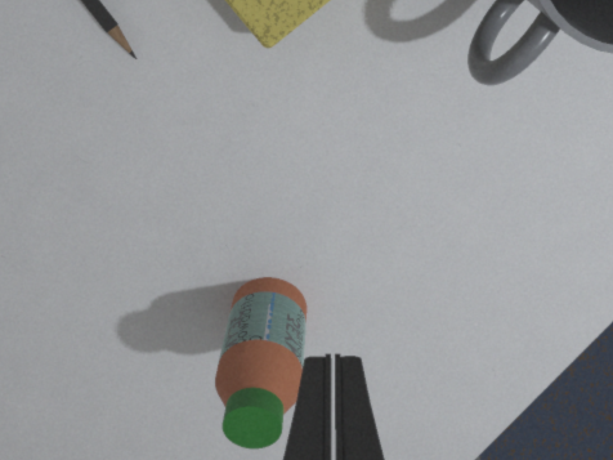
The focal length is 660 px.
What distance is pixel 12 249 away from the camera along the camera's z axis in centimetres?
40.0

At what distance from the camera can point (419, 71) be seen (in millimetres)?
334

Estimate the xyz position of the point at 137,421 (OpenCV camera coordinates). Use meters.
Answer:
(-0.119, 0.135, 0.471)

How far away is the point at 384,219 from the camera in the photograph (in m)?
0.379

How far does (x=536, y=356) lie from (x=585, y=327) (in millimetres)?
36

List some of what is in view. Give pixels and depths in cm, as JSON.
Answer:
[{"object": "bottle", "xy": [262, 361], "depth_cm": 34.2}]

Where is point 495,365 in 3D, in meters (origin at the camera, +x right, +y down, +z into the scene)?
(0.125, 0.089, 0.432)

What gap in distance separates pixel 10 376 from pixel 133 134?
207mm

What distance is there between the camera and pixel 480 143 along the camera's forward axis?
353 millimetres

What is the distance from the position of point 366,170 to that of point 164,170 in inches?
4.40

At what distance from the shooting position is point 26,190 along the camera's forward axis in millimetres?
379

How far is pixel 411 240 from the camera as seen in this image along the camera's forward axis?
0.385 meters

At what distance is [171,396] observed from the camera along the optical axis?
45.7 cm

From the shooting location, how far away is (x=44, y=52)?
13.30 inches
